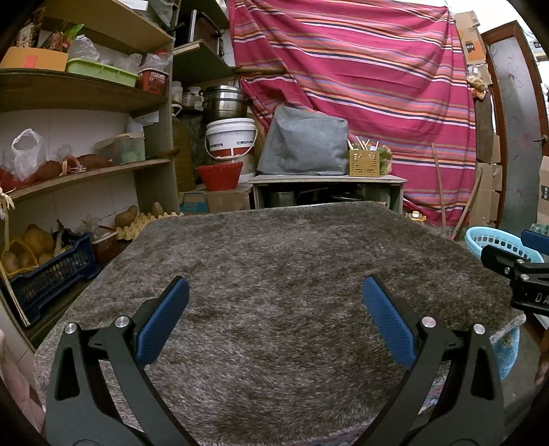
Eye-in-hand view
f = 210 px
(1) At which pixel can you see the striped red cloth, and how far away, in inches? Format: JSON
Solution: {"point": [360, 86], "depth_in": 43.7}
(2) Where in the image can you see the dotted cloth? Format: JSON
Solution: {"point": null}
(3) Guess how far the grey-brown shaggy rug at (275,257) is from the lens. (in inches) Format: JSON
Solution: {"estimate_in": 14.4}
